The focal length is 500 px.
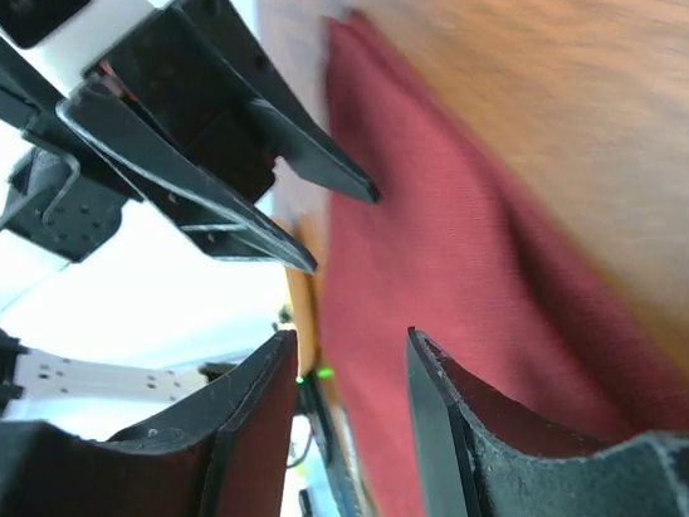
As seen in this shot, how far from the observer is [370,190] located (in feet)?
0.721

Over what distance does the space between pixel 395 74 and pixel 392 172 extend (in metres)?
0.042

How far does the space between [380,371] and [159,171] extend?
0.563ft

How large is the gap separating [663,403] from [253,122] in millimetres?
214

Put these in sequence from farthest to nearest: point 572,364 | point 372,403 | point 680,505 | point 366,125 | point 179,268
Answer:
point 179,268, point 372,403, point 366,125, point 572,364, point 680,505

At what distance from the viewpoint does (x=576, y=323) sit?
0.123m

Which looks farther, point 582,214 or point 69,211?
point 69,211

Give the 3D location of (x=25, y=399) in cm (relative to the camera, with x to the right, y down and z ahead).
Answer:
(-29.5, 13.0, 45.5)

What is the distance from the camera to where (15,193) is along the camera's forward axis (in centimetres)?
33.2

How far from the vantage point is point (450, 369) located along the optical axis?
10.5 cm

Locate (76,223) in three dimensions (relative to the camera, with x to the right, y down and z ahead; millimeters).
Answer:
(-175, -23, 325)

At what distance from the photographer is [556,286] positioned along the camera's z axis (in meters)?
0.129

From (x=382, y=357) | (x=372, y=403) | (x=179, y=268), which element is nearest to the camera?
(x=382, y=357)

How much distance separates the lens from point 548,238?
0.129m

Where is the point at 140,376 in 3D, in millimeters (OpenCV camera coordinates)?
(-224, 130, 541)

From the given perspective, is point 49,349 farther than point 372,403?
Yes

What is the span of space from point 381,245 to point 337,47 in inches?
4.32

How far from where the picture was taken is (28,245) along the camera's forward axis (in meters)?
0.334

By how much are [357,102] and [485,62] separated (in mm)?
116

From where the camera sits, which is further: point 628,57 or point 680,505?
point 628,57

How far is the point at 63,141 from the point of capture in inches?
11.82

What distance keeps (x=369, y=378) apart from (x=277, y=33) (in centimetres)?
33.4

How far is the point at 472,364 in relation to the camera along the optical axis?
0.187m
